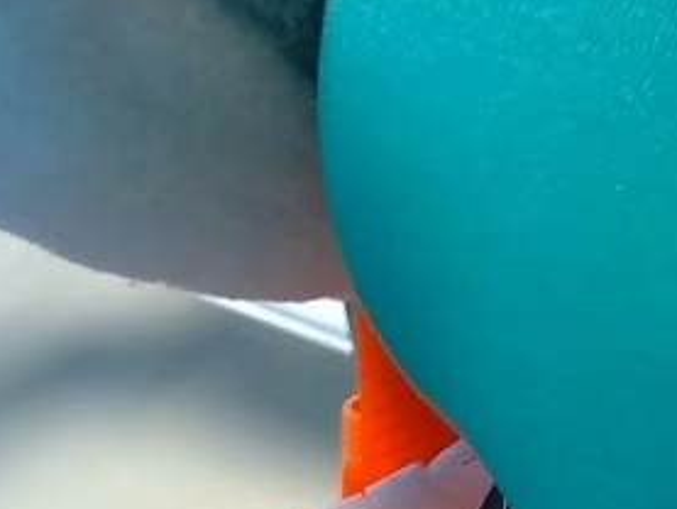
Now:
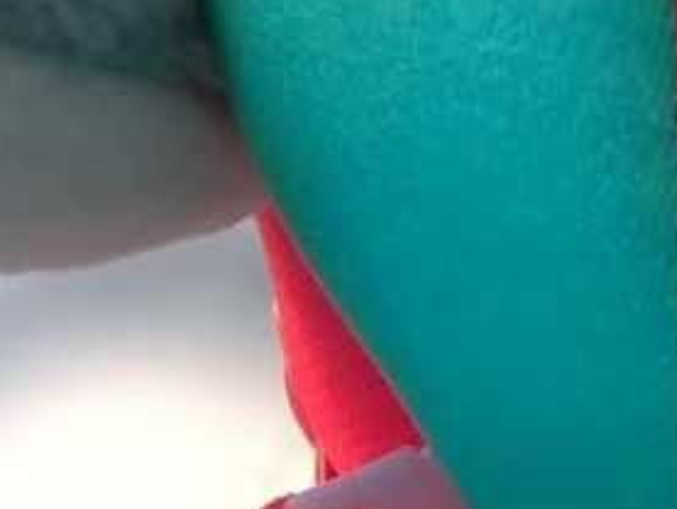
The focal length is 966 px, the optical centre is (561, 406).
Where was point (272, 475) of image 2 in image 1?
out of view
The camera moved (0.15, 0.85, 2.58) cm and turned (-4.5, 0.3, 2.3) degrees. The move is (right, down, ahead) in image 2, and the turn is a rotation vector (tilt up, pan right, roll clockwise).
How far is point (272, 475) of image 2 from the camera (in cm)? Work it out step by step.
In image 1: out of view, so can't triangulate
Depth by eye ≈ 30.0 cm
